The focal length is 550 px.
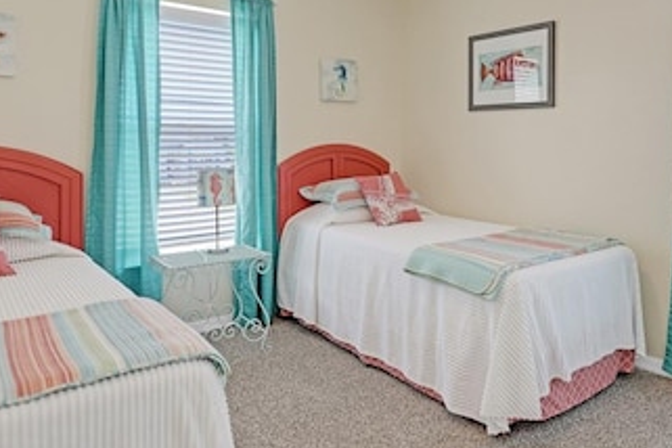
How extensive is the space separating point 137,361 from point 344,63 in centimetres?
310

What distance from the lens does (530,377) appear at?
7.63 ft

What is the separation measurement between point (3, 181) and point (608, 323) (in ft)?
10.5

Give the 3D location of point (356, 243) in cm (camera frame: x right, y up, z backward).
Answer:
(14, -10, -327)

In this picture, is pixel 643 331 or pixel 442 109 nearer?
pixel 643 331

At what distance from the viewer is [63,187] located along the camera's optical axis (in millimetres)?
3174

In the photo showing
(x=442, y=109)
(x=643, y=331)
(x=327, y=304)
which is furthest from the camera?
(x=442, y=109)

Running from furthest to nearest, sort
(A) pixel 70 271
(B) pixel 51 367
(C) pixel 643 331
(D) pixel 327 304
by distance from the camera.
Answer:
(D) pixel 327 304 → (C) pixel 643 331 → (A) pixel 70 271 → (B) pixel 51 367

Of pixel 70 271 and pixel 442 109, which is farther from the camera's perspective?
pixel 442 109

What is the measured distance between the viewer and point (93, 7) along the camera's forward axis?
124 inches

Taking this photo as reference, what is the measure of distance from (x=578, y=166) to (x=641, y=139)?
1.36 ft

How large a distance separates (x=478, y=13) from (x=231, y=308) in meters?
2.71

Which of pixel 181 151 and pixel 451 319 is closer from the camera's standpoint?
pixel 451 319

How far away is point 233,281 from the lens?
3843mm

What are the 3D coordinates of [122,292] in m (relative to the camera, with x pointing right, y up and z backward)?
(-0.79, -0.24, -2.18)

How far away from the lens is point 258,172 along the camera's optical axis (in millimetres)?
3706

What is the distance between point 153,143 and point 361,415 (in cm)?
194

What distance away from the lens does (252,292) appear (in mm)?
3823

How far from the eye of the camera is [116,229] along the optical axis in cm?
326

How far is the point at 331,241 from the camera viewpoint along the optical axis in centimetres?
349

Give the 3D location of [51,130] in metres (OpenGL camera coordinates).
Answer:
(-1.56, 0.53, -3.13)

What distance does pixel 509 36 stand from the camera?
3.52 metres

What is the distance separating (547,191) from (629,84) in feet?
2.74
